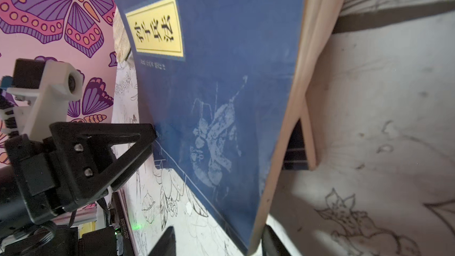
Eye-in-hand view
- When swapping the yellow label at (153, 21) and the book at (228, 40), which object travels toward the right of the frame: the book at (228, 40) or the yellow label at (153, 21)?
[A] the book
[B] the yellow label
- [B] the yellow label
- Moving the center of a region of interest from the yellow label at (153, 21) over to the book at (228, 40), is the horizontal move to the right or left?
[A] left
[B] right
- [B] right
